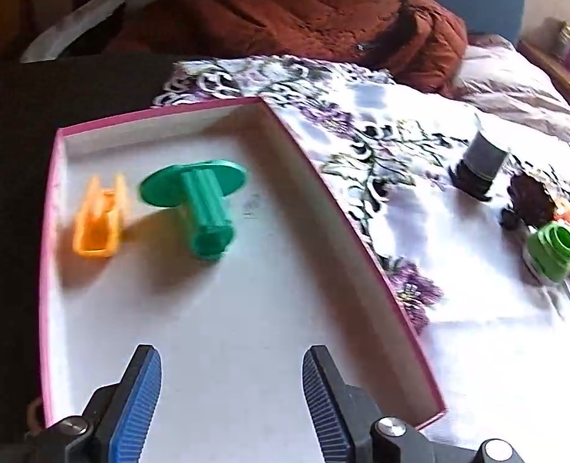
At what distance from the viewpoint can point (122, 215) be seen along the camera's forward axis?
0.255m

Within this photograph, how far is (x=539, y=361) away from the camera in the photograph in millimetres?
228

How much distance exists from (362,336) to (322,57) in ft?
1.765

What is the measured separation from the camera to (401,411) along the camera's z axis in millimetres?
188

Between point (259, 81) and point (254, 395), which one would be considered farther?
point (259, 81)

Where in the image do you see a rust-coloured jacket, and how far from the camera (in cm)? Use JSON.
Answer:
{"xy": [289, 22], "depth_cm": 68.4}

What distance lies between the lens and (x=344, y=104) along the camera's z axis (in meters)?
0.414

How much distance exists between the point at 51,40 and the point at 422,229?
0.704 m

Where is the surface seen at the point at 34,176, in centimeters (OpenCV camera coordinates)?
(-21.8, -5.2, 27.7)

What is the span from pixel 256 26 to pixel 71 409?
0.680 metres

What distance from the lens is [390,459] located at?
0.065 meters

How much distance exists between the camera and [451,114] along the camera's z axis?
45.9 cm

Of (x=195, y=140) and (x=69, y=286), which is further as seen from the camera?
(x=195, y=140)

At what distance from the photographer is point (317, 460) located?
0.167 meters

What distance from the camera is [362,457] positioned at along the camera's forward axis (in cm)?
6.6

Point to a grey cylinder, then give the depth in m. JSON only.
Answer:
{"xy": [482, 163], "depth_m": 0.329}

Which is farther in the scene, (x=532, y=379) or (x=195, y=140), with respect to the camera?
(x=195, y=140)

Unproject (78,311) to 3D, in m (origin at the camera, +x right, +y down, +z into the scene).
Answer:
(-0.123, 0.048, 0.199)

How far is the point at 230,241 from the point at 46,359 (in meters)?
0.132

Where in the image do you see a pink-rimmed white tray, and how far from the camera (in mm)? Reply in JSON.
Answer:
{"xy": [363, 260], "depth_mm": 230}
